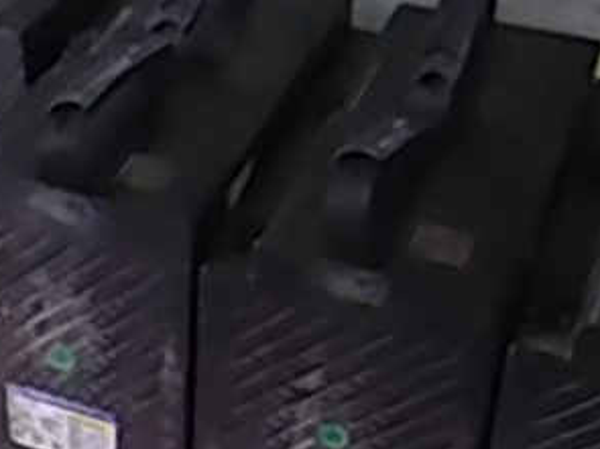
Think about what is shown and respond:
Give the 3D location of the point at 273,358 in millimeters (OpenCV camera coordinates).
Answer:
(-16, 79, 921)

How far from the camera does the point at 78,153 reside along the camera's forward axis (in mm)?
902

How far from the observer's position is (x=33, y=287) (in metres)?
0.954

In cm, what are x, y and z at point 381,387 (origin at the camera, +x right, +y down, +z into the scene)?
(4.6, 9.3, 90.2)

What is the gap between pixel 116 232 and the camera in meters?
0.907

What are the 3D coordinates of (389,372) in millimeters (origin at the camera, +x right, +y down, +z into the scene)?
(50, 84, 894)

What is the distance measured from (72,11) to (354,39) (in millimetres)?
219

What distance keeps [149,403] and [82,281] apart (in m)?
0.095

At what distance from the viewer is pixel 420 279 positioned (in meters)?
0.873

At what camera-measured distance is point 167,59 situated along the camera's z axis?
0.977 meters

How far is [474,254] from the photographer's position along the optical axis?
2.938 ft

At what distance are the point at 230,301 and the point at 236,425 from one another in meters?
0.100

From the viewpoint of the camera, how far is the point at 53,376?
0.991m

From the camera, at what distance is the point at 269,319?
2.961 feet

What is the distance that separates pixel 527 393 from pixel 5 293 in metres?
0.324

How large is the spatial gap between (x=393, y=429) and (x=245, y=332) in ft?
0.338

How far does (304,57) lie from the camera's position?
42.72 inches

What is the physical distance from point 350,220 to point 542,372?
13.1cm
